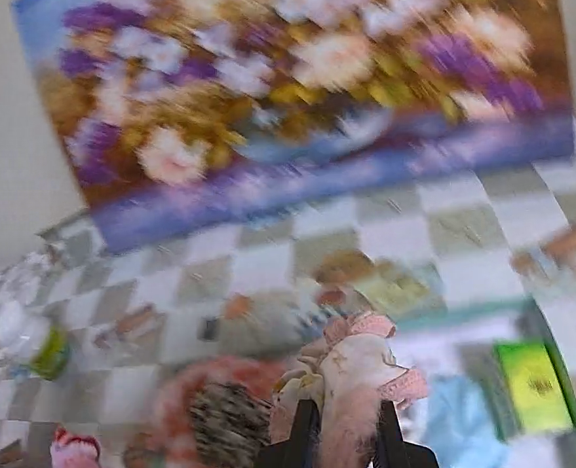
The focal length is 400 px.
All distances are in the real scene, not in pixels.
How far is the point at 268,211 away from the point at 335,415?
1.167 feet

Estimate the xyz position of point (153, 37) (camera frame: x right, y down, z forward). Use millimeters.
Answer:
(-148, -215, 381)

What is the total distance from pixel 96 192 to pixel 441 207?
0.412m

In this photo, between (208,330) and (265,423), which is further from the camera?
(208,330)

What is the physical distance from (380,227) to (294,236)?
0.291 feet

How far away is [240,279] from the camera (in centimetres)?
39.6

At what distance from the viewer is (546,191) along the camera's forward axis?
0.339 m

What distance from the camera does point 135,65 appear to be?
15.65 inches

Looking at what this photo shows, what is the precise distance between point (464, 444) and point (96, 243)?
557 mm

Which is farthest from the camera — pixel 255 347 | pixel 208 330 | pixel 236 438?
pixel 208 330

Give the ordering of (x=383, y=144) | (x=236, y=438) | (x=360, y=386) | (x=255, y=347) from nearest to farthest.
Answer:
(x=360, y=386), (x=236, y=438), (x=255, y=347), (x=383, y=144)

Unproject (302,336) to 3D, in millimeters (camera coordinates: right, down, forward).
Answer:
(11, 84, 321)

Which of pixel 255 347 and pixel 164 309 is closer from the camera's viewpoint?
pixel 255 347

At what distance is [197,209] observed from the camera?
469 millimetres

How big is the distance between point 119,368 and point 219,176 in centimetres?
23.2

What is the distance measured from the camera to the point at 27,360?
1.159 feet

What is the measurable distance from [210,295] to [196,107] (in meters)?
0.200

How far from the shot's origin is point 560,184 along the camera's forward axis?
13.33 inches

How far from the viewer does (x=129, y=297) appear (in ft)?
1.469

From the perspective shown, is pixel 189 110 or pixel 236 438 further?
pixel 189 110

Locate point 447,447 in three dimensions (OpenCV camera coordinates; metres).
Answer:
(0.089, 0.119, 0.191)

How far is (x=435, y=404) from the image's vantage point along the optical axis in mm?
218

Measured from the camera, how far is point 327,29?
355mm
